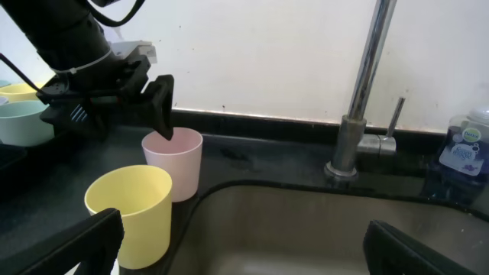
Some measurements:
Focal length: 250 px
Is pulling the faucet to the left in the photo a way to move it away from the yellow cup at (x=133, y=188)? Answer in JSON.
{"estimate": "no"}
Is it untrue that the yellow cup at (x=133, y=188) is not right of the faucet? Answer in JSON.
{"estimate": "no"}
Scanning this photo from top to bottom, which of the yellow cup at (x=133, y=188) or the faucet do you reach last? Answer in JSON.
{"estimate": "the yellow cup"}
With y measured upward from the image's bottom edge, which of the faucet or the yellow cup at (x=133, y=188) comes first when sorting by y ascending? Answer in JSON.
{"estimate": "the yellow cup"}
